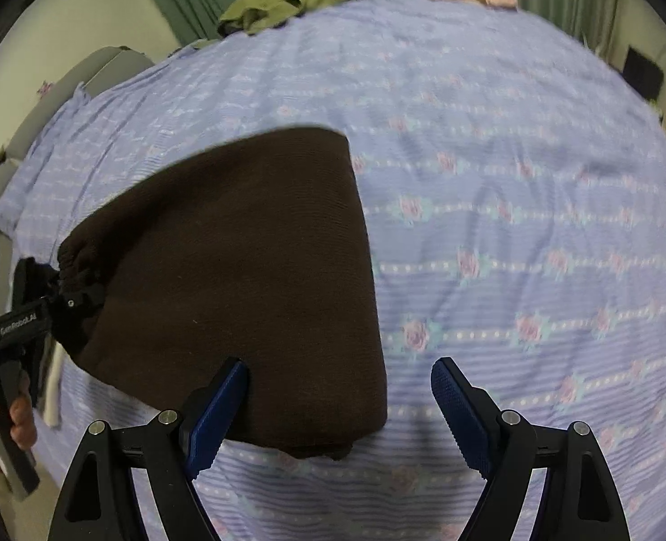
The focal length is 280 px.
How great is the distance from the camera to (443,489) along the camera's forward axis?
0.429 ft

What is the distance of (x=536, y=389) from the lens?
13.9 cm

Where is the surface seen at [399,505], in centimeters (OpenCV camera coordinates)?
(4.4, 15.9, 13.4)

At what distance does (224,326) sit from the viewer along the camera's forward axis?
0.127m

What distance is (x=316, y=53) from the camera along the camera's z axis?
14.56 inches

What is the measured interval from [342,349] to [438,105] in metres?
0.282

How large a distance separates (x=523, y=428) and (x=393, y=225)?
0.177m

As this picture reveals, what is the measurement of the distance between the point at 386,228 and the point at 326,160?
0.276ft

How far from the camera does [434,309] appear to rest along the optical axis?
18.2 centimetres

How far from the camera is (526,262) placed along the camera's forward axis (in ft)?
0.580

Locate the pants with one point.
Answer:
(244, 265)

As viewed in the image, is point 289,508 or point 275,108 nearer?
point 289,508

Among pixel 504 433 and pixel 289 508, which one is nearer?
pixel 504 433

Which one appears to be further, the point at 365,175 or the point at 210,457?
the point at 365,175

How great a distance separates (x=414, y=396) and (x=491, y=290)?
93 millimetres

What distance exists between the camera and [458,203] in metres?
0.208

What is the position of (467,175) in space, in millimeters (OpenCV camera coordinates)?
(119, -86, 217)

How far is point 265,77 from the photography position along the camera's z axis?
0.369m
